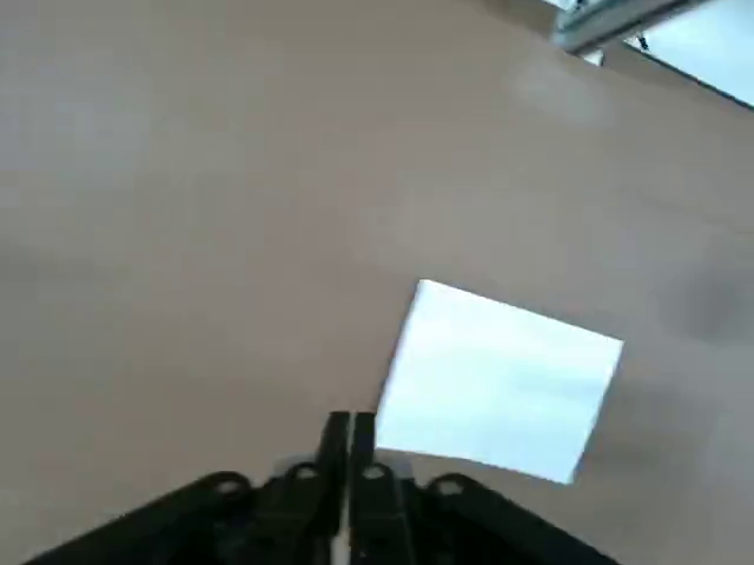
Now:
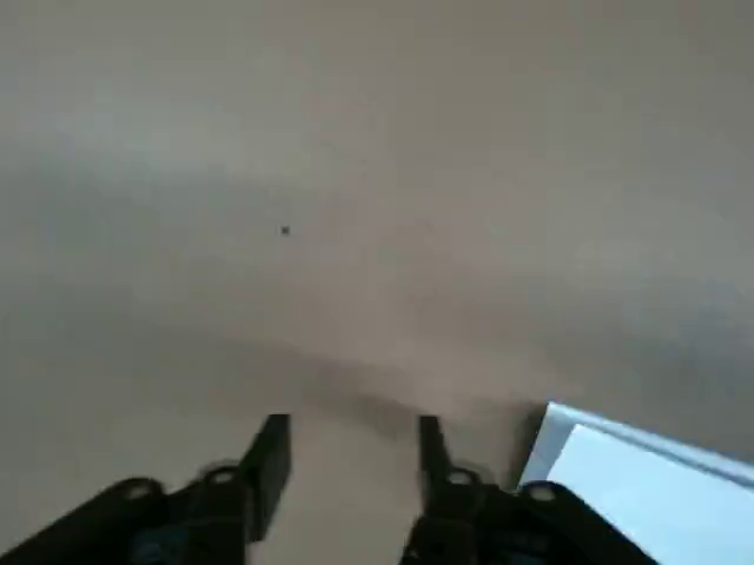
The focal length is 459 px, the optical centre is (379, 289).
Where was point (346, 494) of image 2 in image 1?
[329, 321]
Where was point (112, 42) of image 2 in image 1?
[228, 118]
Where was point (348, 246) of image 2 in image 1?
[332, 213]
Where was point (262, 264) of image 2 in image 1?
[294, 220]
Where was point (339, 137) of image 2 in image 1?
[330, 167]
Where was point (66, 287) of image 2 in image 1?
[200, 229]
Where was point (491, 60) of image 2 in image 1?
[390, 141]
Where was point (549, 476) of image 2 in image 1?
[410, 308]
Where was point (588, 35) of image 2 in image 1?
[426, 135]
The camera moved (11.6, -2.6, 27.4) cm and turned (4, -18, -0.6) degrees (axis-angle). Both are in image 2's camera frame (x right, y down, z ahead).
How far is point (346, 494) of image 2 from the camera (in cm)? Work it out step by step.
Match in image 1: (329, 321)
Lens distortion: small
Corrected for the turn = (329, 321) rotated by (-4, 18, 0.6) degrees = (474, 355)
Disparity in y = 355 - 494 = -139 px
Pixels from centre = 355 - 289 = 66 px
Depth = (focal length × move down - pixels from centre × move ahead) / disparity = (459 × (-2.6) - 66 × 27.4) / (-139) = (-1193.4 - 1808.4) / (-139) = -3001.8 / (-139) = 21.6 cm
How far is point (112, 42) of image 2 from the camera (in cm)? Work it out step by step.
Match in image 1: (228, 118)
Lens distortion: small
Corrected for the turn = (228, 118) rotated by (-4, 18, 0.6) degrees = (380, 160)
Disparity in x = 380 - 112 = 268 px
Pixels from centre = 380 - 379 = 1 px
Depth = (focal length × move right - pixels from centre × move ahead) / disparity = (459 × 11.6 - 1 × 27.4) / 268 = (5324.4 - 27.4) / 268 = 5297 / 268 = 19.8 cm
